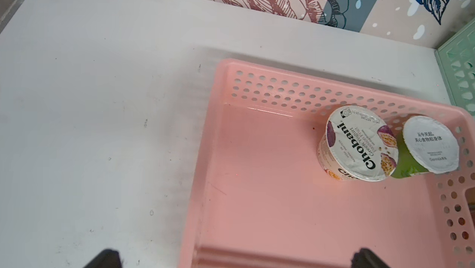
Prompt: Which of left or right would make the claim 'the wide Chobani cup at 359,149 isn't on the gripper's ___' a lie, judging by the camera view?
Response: right

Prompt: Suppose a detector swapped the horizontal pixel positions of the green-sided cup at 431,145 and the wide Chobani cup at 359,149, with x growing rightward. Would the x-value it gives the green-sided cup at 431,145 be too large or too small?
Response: too small

